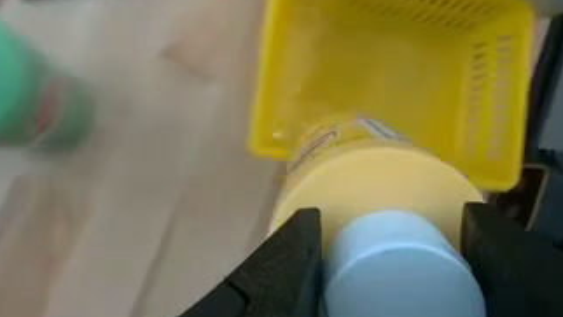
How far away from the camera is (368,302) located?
86mm

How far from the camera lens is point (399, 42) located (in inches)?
13.96

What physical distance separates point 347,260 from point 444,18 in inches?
11.31

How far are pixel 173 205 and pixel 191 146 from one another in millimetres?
36

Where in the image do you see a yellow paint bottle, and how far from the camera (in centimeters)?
(371, 190), 11.2 centimeters

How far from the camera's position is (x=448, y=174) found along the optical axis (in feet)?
0.36

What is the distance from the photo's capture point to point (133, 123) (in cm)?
33.6

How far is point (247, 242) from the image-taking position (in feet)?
1.12

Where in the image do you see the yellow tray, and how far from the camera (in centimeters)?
(401, 56), 35.6 centimeters

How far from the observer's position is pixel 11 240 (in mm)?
326

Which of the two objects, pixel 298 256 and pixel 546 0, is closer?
pixel 298 256

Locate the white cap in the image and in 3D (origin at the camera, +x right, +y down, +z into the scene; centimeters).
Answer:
[403, 310], at (1.9, 2.3, 8.6)

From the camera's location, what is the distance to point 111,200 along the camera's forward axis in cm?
33.3

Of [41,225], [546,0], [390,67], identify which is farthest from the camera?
[390,67]

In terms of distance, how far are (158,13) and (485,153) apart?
0.694 feet

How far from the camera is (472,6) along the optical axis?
321 mm

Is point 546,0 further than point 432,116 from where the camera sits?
No

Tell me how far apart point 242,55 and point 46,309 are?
0.18 meters

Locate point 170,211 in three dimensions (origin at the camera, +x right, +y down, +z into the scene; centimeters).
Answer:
(-6.3, 3.0, 33.7)

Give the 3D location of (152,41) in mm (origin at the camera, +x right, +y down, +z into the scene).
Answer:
(-75, -69, 338)
